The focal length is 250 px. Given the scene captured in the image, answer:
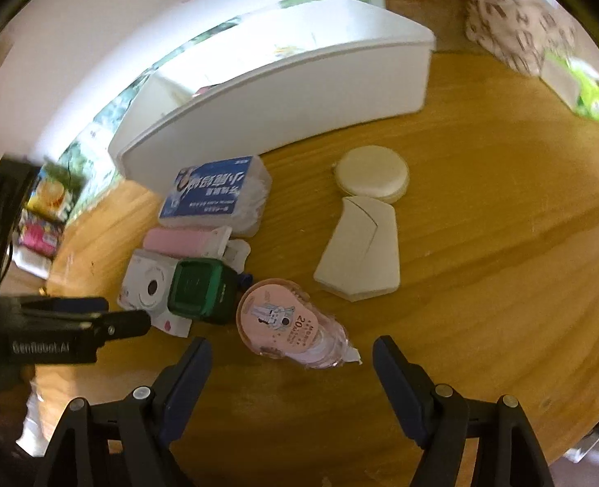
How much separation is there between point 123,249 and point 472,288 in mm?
336

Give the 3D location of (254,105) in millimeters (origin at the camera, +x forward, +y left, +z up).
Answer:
(173, 33, 108)

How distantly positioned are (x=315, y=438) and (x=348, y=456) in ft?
0.080

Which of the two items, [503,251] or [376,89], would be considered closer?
[503,251]

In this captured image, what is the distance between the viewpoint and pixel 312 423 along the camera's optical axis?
0.124 m

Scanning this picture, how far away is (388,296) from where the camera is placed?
0.478 feet

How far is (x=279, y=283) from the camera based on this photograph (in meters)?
0.152

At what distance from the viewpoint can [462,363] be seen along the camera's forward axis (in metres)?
0.115

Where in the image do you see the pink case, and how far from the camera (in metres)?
[290, 327], 0.137 metres

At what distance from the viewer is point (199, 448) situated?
0.429ft

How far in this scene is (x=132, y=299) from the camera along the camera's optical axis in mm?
179

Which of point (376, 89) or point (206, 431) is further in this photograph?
point (376, 89)

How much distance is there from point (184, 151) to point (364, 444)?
25.8cm

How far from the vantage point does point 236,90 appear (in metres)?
0.156

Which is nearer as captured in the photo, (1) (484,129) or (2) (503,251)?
(2) (503,251)

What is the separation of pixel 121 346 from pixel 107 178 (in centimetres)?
32.7

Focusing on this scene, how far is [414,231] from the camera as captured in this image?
15.8 centimetres

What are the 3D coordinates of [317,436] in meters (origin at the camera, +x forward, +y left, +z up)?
(0.120, -0.012, -0.115)
